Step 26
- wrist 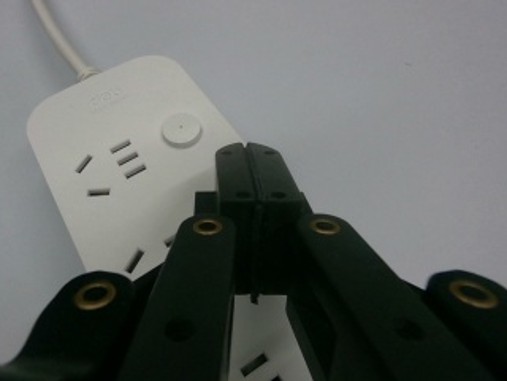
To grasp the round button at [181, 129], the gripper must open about 1.4 centimetres.
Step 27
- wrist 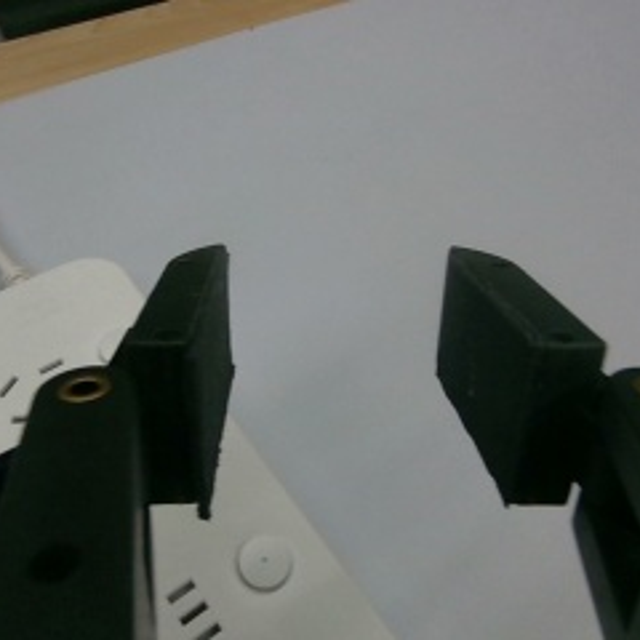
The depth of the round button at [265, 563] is 15.4 centimetres.
